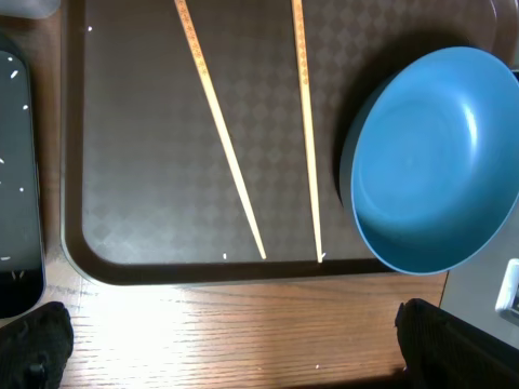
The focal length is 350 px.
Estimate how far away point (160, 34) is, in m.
0.257
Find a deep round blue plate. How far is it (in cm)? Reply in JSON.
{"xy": [439, 168], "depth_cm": 36.2}
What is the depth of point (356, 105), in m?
0.319
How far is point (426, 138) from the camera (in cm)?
35.0
